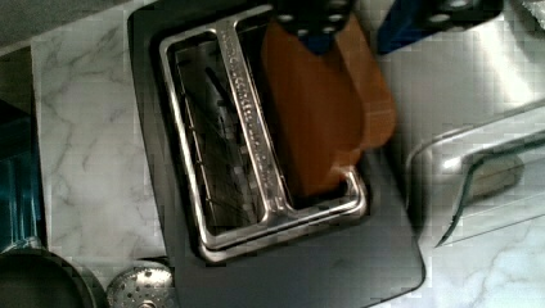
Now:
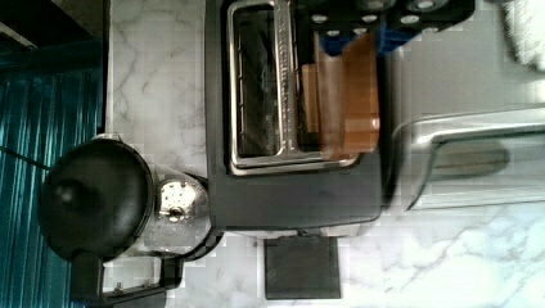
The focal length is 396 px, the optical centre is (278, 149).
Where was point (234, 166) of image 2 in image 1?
[206, 248]
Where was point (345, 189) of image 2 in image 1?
[364, 250]
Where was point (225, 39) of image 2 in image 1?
[164, 84]
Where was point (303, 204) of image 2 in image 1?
[313, 284]
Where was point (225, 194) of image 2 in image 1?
[201, 293]
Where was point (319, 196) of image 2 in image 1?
[332, 268]
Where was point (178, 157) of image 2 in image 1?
[138, 237]
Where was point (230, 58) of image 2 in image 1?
[175, 106]
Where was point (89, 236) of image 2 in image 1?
out of view
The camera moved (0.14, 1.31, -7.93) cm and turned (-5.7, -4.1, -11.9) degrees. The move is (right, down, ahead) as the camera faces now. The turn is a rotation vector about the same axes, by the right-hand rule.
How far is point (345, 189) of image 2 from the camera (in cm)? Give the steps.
In image 1: (364, 250)
Lens distortion: small
With the camera's turn undone = (364, 250) rotated by (5.7, 4.1, 11.9) degrees = (373, 229)
Parallax in y = 229 - 189 = 40 px
Pixels from centre = 229 - 149 = 80 px
Depth = (focal length · move down - pixels from centre · move ahead) / parallax = (396 · 1.31 - 80 · (-7.93)) / 40 = (518.76 - (-634.4)) / 40 = 1153.16 / 40 = 28.8 cm
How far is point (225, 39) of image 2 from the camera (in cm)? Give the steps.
In image 1: (164, 84)
Lens distortion: small
With the camera's turn undone = (164, 84) rotated by (5.7, 4.1, 11.9) degrees = (212, 25)
Parallax in y = 25 - 39 = -14 px
Pixels from centre = 25 - 149 = -124 px
Depth = (focal length · move down - pixels from centre · move ahead) / parallax = (396 · 1.31 - (-124) · (-7.93)) / (-14) = (518.76 - 983.32) / (-14) = -464.56 / (-14) = 33.2 cm
